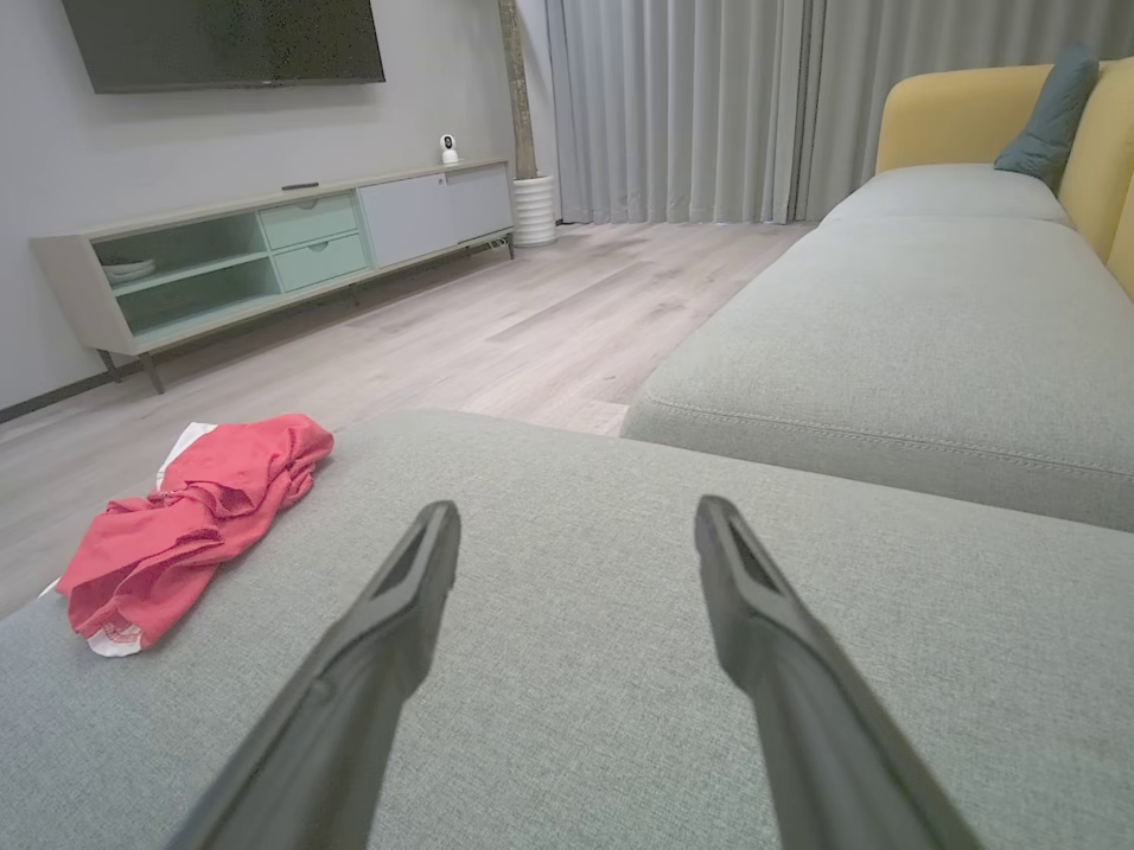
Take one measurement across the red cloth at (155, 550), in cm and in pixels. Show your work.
Physical size ~ 23.2 cm
Edge pixels: (75, 631), (291, 415)
Size in pixels = sqrt((291 - 75)**2 + (631 - 415)**2) = 305 px
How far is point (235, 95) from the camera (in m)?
2.192
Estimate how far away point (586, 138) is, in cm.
383.3
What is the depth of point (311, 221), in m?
2.192
